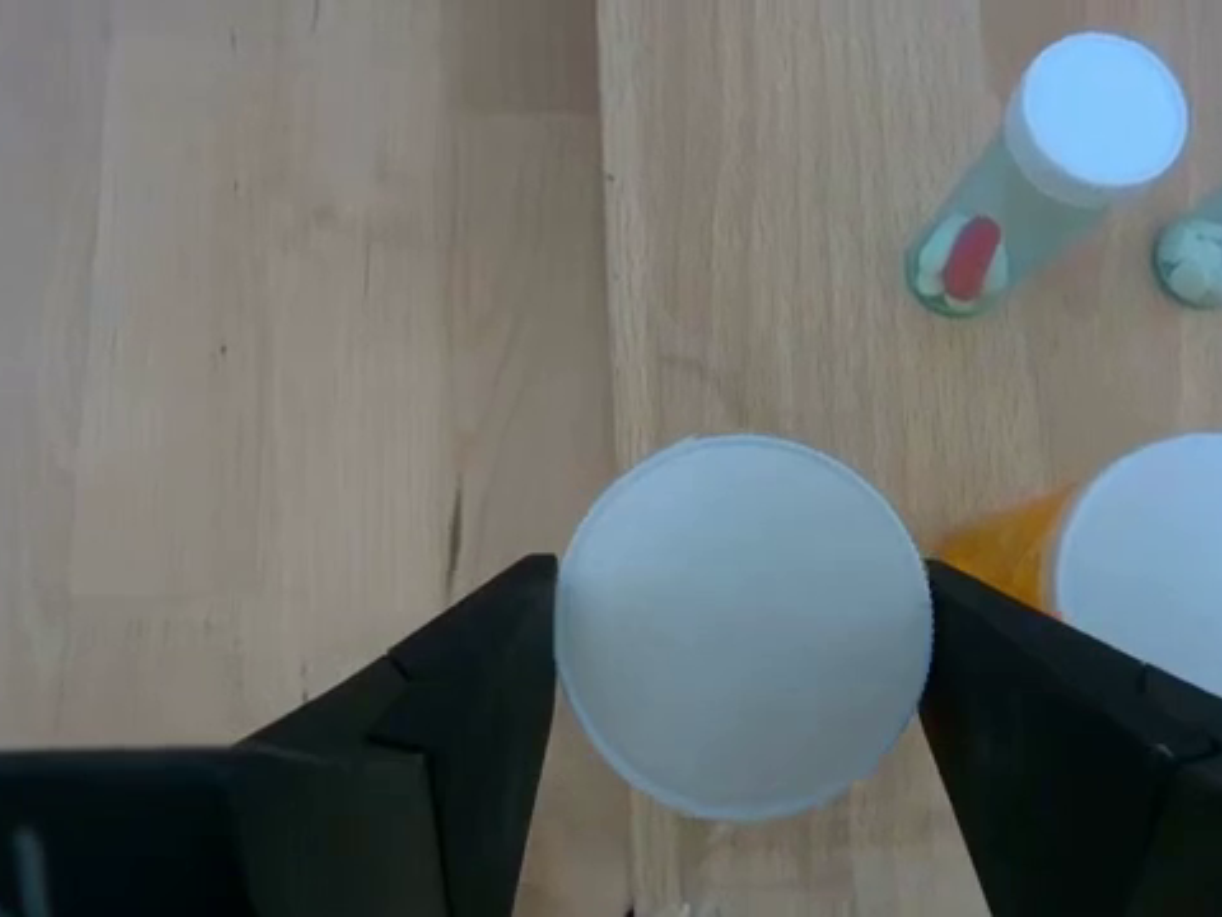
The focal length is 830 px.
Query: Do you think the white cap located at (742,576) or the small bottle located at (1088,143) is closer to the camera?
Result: the white cap
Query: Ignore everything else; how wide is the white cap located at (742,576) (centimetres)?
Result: approx. 4.4 centimetres
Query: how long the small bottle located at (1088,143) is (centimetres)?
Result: approx. 6.3 centimetres
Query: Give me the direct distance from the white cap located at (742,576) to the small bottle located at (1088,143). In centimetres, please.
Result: approx. 8.8 centimetres
